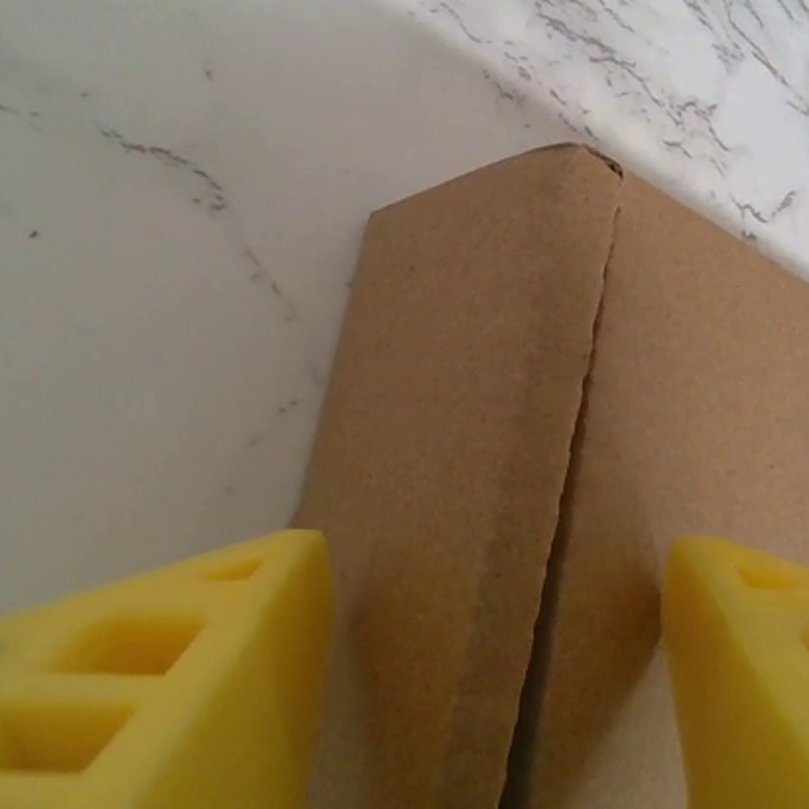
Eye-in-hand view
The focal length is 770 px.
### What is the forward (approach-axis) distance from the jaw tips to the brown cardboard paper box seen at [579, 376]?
~1.0 cm

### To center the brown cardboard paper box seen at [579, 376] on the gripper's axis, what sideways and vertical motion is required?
right 0.9 cm, up 2.3 cm

